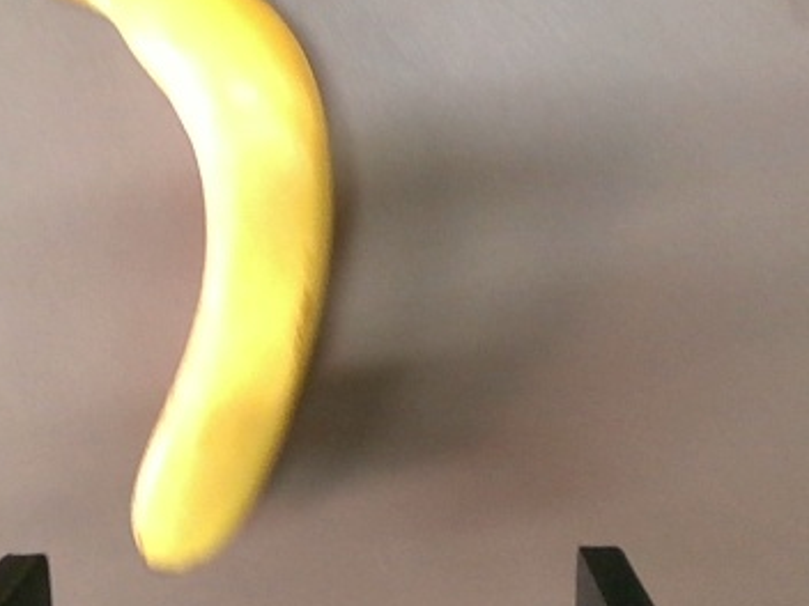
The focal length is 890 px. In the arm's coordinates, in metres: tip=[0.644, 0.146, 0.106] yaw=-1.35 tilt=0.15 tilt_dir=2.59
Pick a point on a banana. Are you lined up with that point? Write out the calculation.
Banana: at (235, 251)
Where the gripper would land: (381, 359)
Gap right in the image ~ -0.036 m
Gap up in the image ~ 0.042 m
Image right, in the arm's axes = (cos(yaw), sin(yaw)) = (cos(-1.35), sin(-1.35)) = (0.219, -0.976)
Image up, in the arm's axes = (-sin(yaw), cos(yaw)) = (0.976, 0.219)
Move = gap right * image right + gap up * image up = -0.036 * (0.219, -0.976) + 0.042 * (0.976, 0.219) = (0.033, 0.044) m
New position = tip + move = (0.644, 0.146) + (0.033, 0.044) = (0.677, 0.190) m
Length of the move = sqrt(0.033**2 + 0.044**2) = 0.055 m
Lined up (within 0.02 m)? 0.055 >= 0.02, so no
